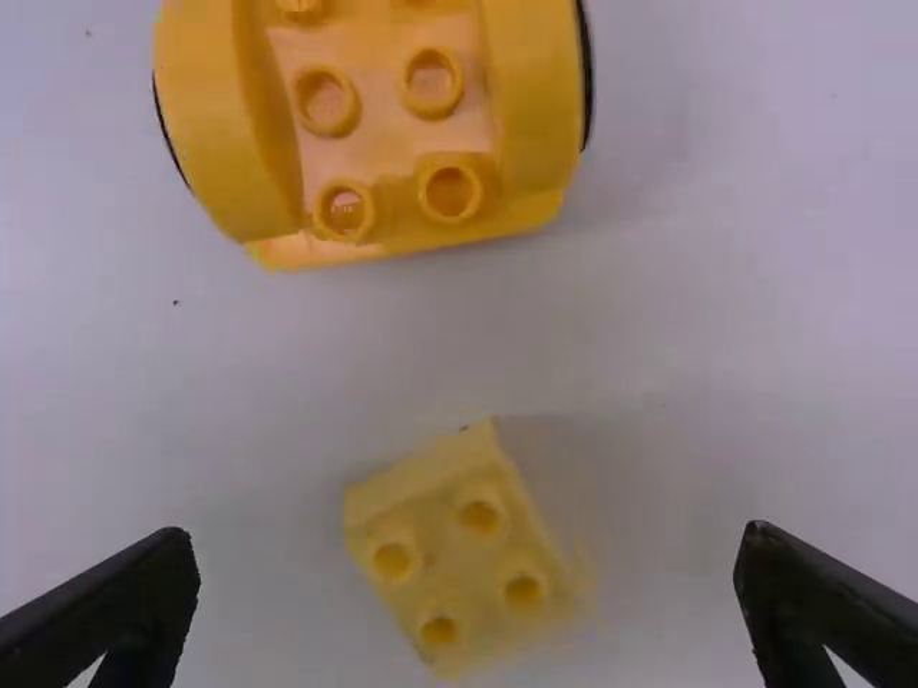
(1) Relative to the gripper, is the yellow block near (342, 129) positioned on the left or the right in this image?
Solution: left
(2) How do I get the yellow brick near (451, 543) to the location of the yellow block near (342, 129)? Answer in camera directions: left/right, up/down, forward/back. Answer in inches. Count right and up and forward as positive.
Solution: -0.6, 2.6, -0.7
